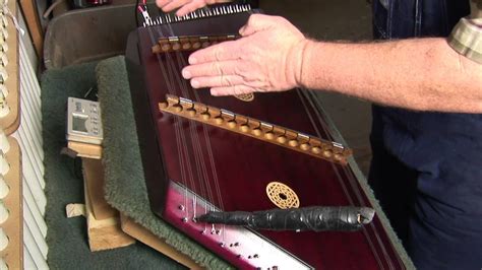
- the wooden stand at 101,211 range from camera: 137.4 centimeters
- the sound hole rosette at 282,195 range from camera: 121.0 centimeters
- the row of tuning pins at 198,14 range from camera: 155.1 centimeters
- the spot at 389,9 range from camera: 138.2 centimeters
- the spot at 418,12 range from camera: 134.2 centimeters
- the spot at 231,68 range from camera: 128.6 centimeters
